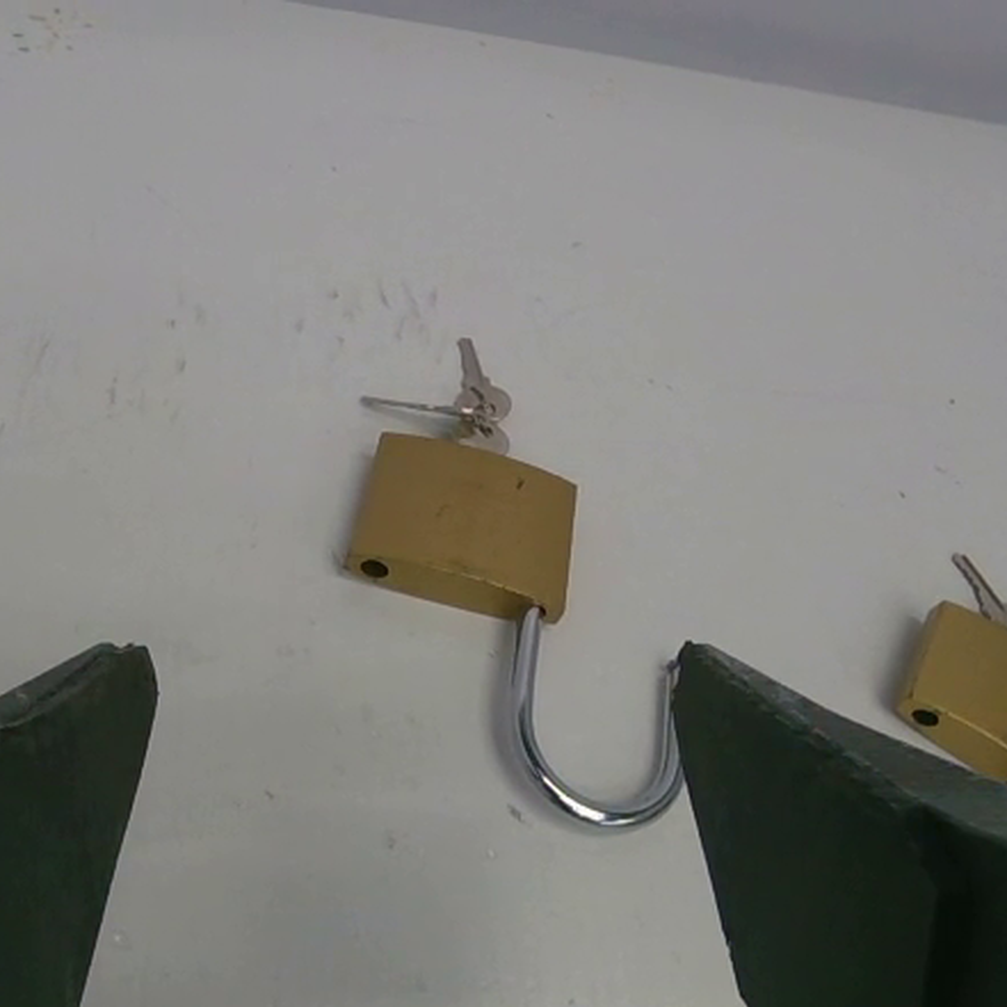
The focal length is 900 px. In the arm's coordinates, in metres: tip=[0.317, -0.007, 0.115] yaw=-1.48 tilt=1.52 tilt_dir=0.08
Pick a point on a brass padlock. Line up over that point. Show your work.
Brass padlock: at (992, 690)
Where the gripper would land: (338, 855)
Error right in the image ~ 0.197 m
Error up in the image ~ 0.057 m
Image right, in the arm's axes = (cos(yaw), sin(yaw)) = (cos(-1.48), sin(-1.48)) = (0.091, -0.996)
Image up, in the arm's axes = (-sin(yaw), cos(yaw)) = (0.996, 0.091)
Move = error right * image right + error up * image up = 0.197 * (0.091, -0.996) + 0.057 * (0.996, 0.091) = (0.075, -0.191) m
New position = tip + move = (0.317, -0.007) + (0.075, -0.191) = (0.392, -0.198) m
Length of the move = sqrt(0.075**2 + (-0.191)**2) = 0.205 m
Lined up before moving (within 0.02 m)? 0.205 >= 0.02, so no
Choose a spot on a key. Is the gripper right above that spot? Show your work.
Key: at (485, 398)
Where the gripper would land: (338, 855)
Error right in the image ~ 0.043 m
Error up in the image ~ 0.165 m
Image right, in the arm's axes = (cos(yaw), sin(yaw)) = (cos(-1.48), sin(-1.48)) = (0.091, -0.996)
Image up, in the arm's axes = (-sin(yaw), cos(yaw)) = (0.996, 0.091)
Move = error right * image right + error up * image up = 0.043 * (0.091, -0.996) + 0.165 * (0.996, 0.091) = (0.168, -0.028) m
New position = tip + move = (0.317, -0.007) + (0.168, -0.028) = (0.485, -0.035) m
Length of the move = sqrt(0.168**2 + (-0.028)**2) = 0.170 m
Lined up (within 0.02 m)? 0.170 >= 0.02, so no
